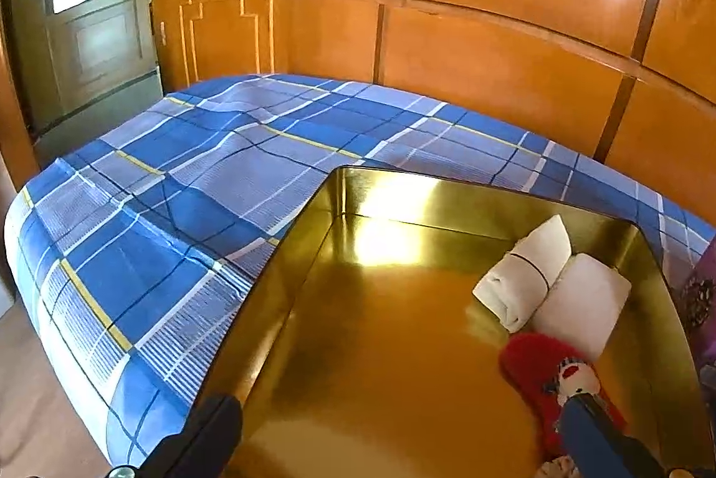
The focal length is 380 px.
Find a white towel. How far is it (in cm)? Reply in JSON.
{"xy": [513, 289], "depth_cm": 25.4}
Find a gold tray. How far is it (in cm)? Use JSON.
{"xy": [388, 450], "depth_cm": 20.4}
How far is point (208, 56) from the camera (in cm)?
120.1
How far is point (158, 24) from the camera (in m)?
1.192
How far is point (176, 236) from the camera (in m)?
0.298
